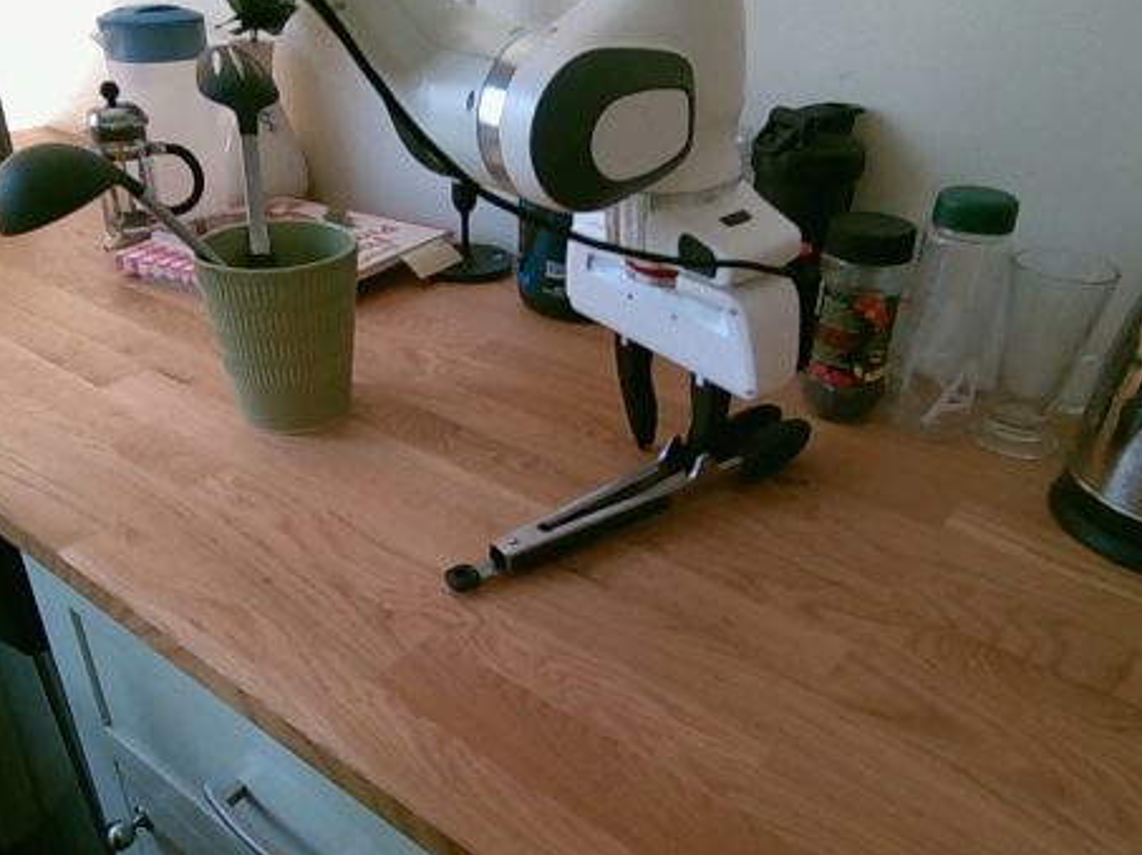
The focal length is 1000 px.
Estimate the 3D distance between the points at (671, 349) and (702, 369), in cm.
2.9
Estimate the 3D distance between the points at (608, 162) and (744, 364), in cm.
16.1
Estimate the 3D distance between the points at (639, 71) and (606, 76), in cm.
2.0
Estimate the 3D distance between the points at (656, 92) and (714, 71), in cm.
6.1
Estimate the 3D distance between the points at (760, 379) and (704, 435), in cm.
9.0
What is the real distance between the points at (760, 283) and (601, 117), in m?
0.151
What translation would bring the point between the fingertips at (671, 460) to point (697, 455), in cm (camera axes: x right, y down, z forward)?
1.1, -0.3, -4.6
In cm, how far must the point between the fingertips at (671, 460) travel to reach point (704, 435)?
6.2
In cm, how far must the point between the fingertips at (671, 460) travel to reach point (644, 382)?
6.4
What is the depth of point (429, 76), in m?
0.576
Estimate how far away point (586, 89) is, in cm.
50.7
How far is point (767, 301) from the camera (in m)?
0.598
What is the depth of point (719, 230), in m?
0.595
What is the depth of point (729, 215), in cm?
60.6
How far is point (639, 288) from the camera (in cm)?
68.5
